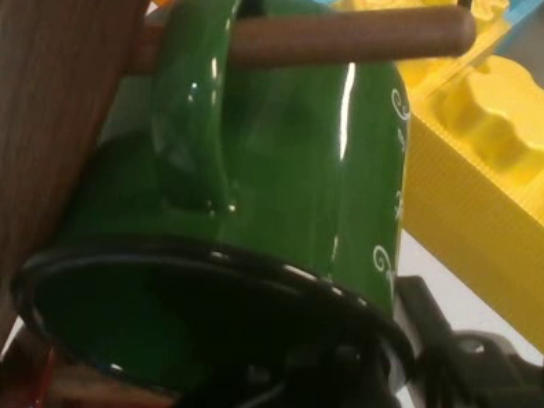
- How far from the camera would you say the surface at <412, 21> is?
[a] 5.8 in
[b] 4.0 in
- a
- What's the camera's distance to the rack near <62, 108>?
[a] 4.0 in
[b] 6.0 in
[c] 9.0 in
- b
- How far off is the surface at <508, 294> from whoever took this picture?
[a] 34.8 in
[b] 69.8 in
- a
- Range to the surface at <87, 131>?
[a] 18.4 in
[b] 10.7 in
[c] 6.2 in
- c
